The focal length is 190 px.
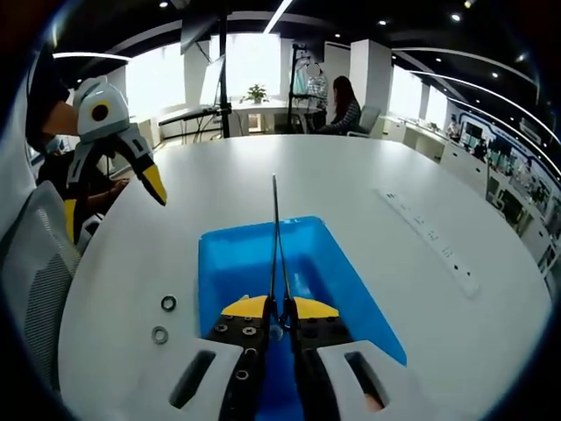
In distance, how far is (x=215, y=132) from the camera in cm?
351.6

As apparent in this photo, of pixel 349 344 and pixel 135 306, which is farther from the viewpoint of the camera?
pixel 135 306

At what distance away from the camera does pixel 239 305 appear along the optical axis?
0.300ft

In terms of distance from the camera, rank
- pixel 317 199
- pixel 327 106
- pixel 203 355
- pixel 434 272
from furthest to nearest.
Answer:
pixel 327 106 → pixel 317 199 → pixel 434 272 → pixel 203 355

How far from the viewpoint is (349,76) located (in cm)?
319.3

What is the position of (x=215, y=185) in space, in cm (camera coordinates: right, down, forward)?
(-13.0, -5.6, 34.3)

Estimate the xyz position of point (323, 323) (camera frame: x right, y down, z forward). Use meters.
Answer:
(0.019, 0.051, 0.075)

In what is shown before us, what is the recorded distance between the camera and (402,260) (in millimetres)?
204

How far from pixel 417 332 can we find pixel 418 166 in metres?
0.624

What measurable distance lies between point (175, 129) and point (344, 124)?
3772 mm

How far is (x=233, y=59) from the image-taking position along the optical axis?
2.754m

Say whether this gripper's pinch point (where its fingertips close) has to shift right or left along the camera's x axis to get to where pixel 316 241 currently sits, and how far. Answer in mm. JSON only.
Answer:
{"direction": "right", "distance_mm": 32}

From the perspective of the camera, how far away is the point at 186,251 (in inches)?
8.26

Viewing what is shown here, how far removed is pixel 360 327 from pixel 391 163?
542mm

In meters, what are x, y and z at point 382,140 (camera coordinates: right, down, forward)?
(0.508, -0.370, 0.781)

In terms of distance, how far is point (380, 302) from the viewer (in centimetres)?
16.1

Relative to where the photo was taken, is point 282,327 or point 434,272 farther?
point 434,272

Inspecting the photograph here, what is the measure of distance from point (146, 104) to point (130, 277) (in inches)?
184.53

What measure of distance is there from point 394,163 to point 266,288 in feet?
1.850

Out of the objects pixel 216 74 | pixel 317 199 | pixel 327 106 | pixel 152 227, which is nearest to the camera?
pixel 152 227

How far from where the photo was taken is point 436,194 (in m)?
0.367

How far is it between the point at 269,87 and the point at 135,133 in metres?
4.056

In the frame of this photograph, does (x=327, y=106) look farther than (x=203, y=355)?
Yes

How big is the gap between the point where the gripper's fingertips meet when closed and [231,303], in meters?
0.066

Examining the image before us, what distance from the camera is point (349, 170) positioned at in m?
0.424

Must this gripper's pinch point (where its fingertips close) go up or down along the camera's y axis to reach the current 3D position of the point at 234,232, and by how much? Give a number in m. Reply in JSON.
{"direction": "up", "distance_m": 0.044}

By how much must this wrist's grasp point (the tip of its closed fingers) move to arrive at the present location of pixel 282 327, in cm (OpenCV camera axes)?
(-0.3, 3.7, 1.4)
